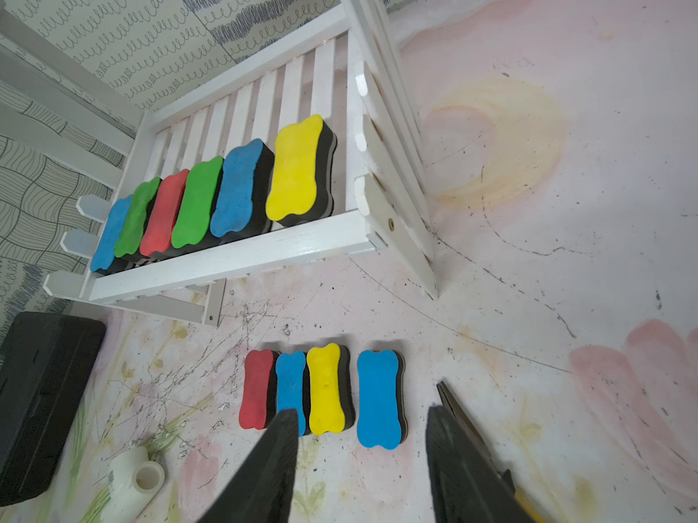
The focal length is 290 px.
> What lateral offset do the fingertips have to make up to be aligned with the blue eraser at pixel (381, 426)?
17 millimeters to the right
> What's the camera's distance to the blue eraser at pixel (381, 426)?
approx. 237 millimeters
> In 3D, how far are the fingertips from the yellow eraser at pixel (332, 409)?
approx. 181 millimeters
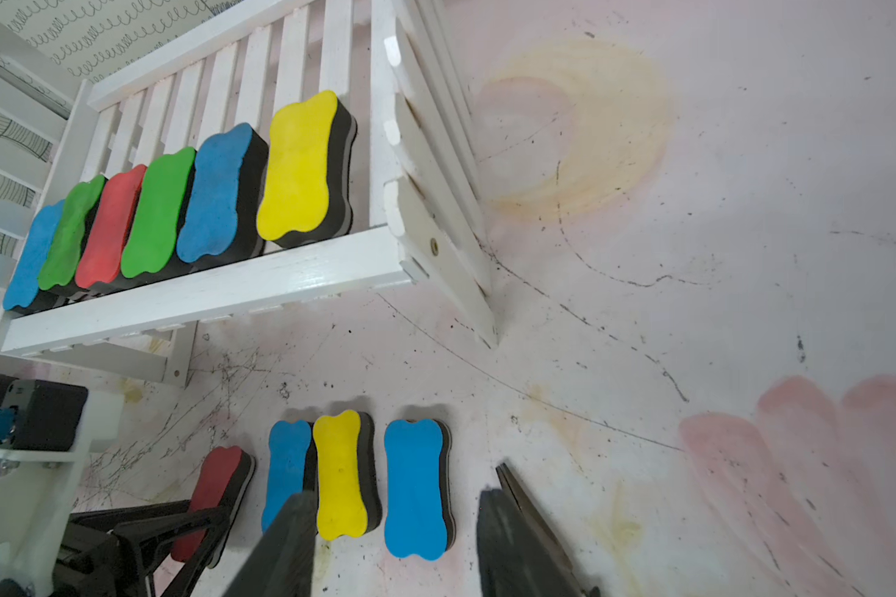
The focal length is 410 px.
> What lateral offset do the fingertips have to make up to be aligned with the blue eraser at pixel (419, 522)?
15 millimeters to the right
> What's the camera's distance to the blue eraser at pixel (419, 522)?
approx. 237 millimeters
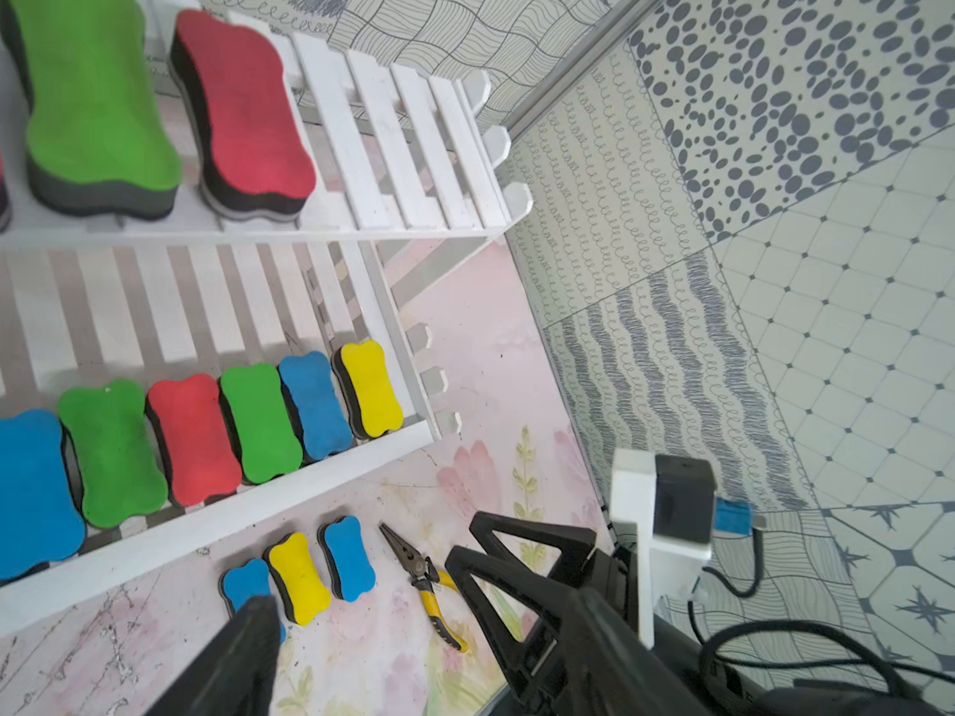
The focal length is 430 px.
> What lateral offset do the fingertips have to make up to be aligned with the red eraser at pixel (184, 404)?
140 millimeters to the left
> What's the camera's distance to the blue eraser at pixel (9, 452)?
approx. 205 millimeters
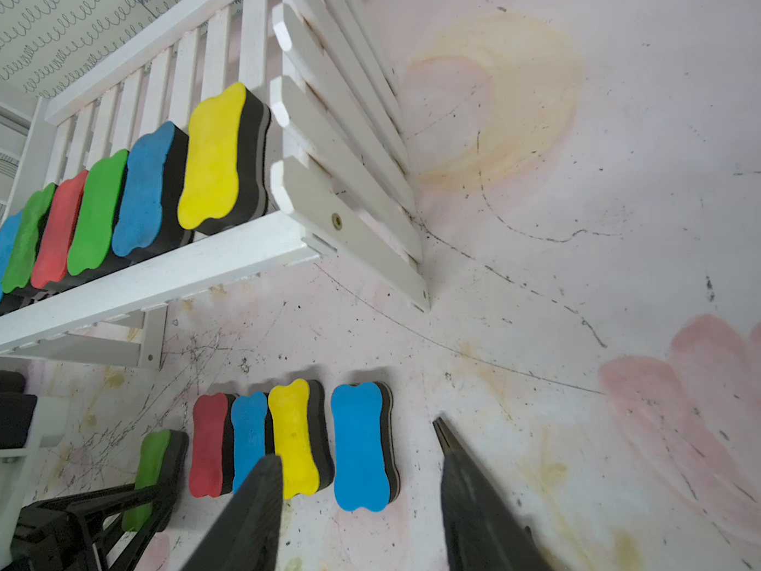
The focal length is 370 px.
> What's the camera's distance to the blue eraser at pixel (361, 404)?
approx. 245 millimeters
